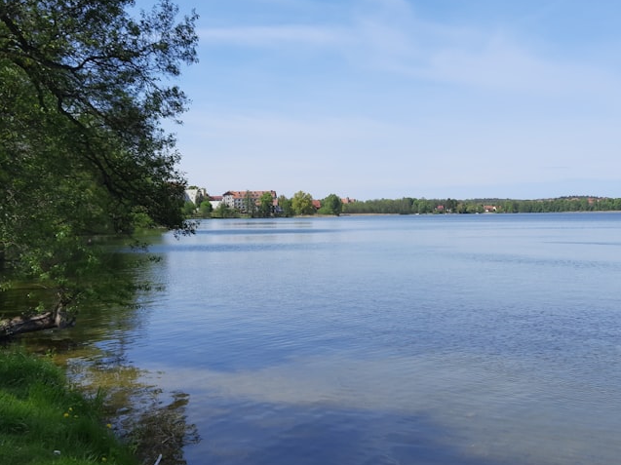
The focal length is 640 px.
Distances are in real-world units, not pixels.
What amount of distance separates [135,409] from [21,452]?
5.26 metres

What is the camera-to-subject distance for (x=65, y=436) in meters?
7.26

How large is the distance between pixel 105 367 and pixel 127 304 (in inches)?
148

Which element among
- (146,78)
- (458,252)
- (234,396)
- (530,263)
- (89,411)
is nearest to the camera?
(89,411)

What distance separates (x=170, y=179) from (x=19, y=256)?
4271mm

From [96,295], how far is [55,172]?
10.7ft

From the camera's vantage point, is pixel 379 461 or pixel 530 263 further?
pixel 530 263

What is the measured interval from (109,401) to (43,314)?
7094mm

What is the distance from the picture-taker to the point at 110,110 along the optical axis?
14913 mm

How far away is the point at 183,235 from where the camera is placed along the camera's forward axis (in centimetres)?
1736

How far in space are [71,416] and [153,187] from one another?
842 cm

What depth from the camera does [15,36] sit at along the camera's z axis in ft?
45.1

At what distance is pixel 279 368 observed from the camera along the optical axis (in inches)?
592

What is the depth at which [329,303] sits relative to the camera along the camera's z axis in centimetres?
2580

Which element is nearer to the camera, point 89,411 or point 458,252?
point 89,411

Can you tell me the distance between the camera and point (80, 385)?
12.5 meters

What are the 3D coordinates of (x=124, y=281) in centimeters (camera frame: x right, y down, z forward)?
(-493, 129, 1653)

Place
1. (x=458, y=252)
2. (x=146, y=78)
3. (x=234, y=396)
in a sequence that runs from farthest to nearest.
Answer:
(x=458, y=252), (x=146, y=78), (x=234, y=396)

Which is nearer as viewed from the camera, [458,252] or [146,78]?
[146,78]

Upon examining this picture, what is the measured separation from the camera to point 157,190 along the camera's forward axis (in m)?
15.8

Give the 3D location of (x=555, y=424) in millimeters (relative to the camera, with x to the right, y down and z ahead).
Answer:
(4257, 3353, 11561)

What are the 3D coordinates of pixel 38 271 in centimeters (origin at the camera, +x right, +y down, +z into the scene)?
(-591, 85, 1344)

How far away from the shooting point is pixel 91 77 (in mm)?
14559
